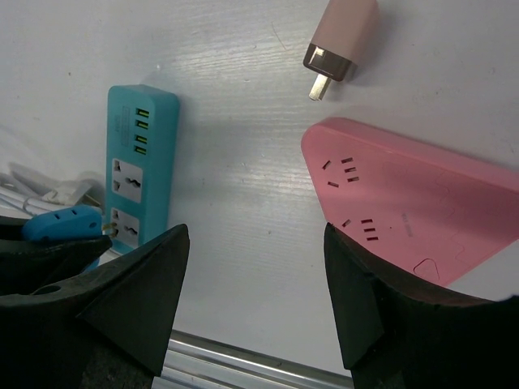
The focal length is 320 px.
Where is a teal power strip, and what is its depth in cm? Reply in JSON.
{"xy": [143, 113], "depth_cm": 25.1}
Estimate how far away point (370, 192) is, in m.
0.197
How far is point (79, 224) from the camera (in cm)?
25.8
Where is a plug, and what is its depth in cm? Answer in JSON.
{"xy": [349, 22], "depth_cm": 16.9}
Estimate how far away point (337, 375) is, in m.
0.298
